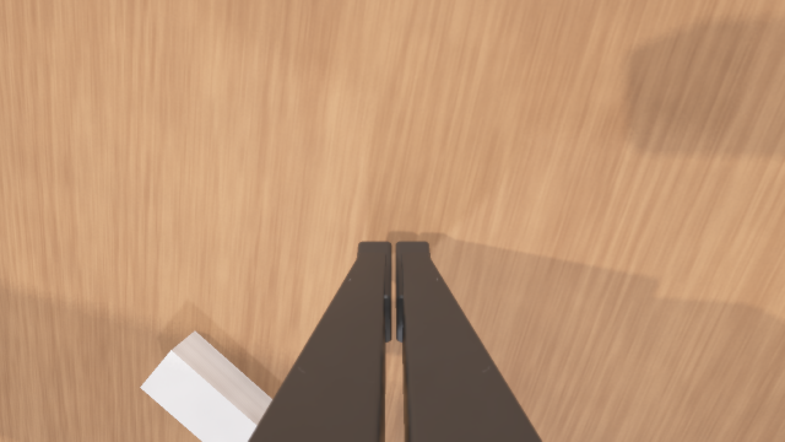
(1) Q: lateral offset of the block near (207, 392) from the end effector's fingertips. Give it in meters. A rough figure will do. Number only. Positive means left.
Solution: 0.06
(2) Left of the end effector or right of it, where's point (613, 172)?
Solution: right
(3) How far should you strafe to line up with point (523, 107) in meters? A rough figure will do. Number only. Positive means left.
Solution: -0.04
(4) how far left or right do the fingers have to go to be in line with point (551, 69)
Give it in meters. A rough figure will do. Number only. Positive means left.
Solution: -0.04
